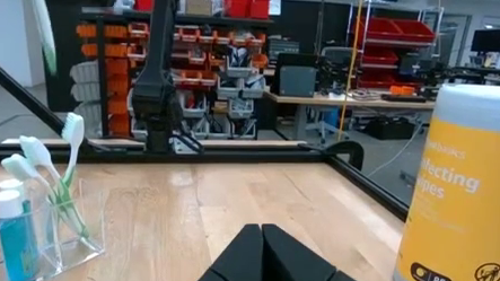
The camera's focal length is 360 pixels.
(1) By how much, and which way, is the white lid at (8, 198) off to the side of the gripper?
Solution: Left by 8.1in
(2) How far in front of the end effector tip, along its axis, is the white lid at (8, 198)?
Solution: 8.1in
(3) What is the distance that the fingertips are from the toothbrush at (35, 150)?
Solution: 9.9in
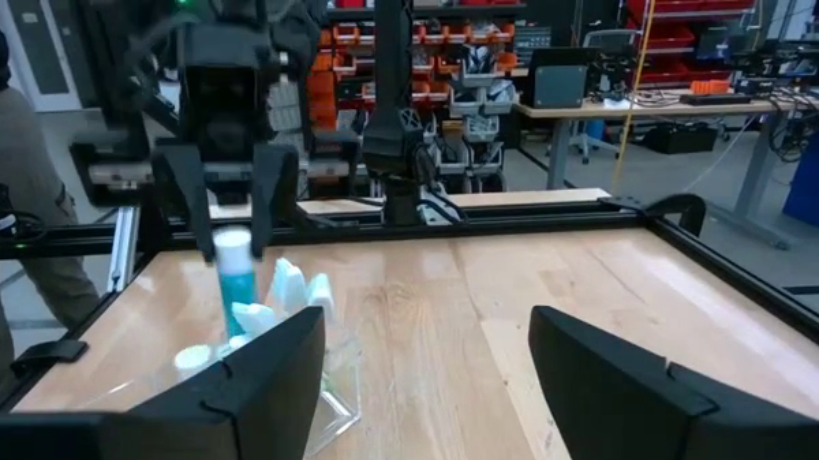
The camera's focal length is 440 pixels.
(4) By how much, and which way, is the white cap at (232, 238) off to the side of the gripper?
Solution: Left by 3.8in
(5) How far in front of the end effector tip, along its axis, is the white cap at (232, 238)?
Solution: 5.5in
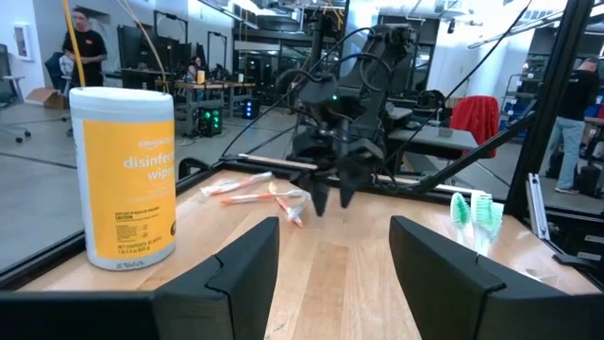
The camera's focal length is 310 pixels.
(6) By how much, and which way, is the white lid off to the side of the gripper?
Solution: Left by 7.7in
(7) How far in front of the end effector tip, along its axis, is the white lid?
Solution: 9.2in
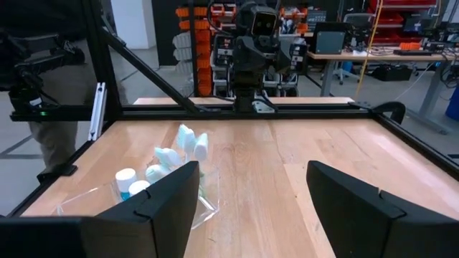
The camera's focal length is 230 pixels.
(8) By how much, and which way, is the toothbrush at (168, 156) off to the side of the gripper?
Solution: Left by 2.6in
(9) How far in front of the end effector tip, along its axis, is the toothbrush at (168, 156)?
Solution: 3.6in
